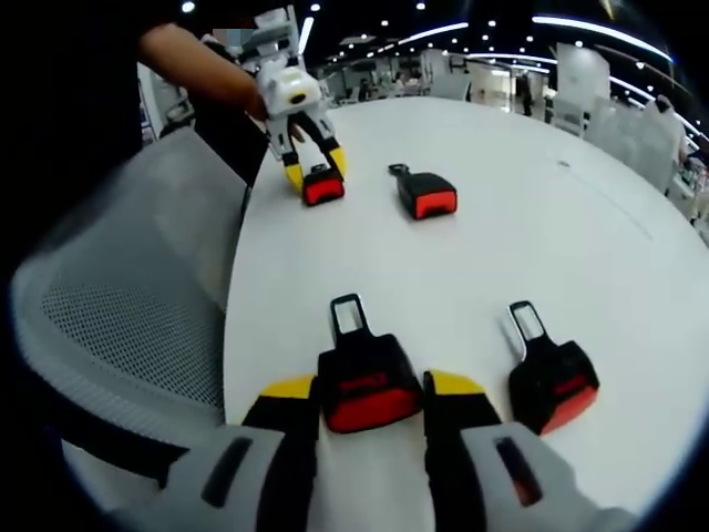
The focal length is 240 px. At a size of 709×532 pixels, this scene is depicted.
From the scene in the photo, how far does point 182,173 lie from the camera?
0.23m

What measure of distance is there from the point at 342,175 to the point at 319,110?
0.11m

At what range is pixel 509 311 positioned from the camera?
133 millimetres

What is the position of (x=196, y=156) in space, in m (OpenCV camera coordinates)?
(-0.274, -0.190, 0.279)

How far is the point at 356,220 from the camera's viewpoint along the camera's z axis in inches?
9.82

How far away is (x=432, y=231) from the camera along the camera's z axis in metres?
0.22

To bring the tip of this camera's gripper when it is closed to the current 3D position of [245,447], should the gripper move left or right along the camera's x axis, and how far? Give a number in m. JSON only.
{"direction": "left", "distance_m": 0.039}

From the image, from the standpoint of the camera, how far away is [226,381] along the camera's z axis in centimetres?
13.7

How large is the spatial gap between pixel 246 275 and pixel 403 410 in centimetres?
19.1

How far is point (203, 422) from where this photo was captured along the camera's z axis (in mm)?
106

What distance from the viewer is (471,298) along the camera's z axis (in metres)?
0.16

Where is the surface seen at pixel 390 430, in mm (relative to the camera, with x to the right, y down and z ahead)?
(15, 86, 106)

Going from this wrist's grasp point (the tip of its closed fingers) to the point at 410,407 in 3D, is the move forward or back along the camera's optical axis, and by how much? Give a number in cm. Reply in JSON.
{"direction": "back", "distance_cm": 2.4}

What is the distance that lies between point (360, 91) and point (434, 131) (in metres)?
5.19

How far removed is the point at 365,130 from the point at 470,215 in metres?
0.51

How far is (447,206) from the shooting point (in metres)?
0.22

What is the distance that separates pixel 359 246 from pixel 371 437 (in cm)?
16.0

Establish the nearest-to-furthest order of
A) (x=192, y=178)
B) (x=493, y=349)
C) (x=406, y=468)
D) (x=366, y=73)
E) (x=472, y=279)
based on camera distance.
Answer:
(x=406, y=468) → (x=493, y=349) → (x=472, y=279) → (x=192, y=178) → (x=366, y=73)

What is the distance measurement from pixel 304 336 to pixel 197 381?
9.3cm

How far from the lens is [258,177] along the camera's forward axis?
0.44m

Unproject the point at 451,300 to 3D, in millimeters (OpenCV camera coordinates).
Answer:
(64, 21, 159)

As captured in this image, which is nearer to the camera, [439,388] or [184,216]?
[439,388]

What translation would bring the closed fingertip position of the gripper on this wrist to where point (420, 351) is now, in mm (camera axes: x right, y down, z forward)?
(32, -12, 12)

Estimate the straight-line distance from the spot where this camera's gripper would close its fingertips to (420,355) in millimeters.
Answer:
35

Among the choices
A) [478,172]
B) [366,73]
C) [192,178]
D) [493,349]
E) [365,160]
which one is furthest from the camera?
[366,73]

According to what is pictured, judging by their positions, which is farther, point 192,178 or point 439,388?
point 192,178
